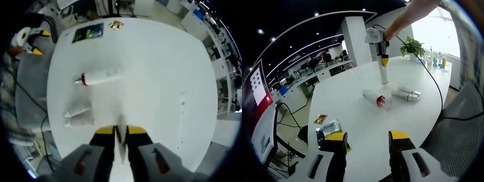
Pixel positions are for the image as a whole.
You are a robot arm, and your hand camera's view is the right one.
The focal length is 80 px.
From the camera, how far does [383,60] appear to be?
34.6cm

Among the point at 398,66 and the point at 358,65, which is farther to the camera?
the point at 358,65

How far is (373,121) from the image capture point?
0.895 ft

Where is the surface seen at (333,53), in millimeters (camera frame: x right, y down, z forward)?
(-2378, -3039, 4817)

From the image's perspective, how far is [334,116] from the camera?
0.335 meters

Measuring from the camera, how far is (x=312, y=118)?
13.63 inches

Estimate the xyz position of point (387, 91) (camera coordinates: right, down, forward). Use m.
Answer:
(0.110, -0.025, 0.417)

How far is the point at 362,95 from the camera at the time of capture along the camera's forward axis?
0.427m

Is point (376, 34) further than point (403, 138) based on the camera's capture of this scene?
Yes

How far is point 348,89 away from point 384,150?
443 mm

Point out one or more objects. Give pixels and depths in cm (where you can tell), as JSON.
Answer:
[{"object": "white table", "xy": [355, 83], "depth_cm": 59.4}, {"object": "red cap", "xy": [379, 100], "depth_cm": 31.9}, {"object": "small gold packet", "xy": [320, 118], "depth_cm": 33.6}, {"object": "cable", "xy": [434, 81]}, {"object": "white tube", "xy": [384, 77], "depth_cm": 40.7}, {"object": "potted plant", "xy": [412, 46], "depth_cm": 81.1}]

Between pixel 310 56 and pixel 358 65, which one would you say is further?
pixel 310 56

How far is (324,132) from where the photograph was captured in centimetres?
25.7

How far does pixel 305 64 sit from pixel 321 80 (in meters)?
3.525

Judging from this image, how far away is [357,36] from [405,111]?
2.918 meters

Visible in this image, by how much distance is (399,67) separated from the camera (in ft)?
2.394

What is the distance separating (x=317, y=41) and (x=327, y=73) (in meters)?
3.231

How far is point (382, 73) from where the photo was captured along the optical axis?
1.303 ft
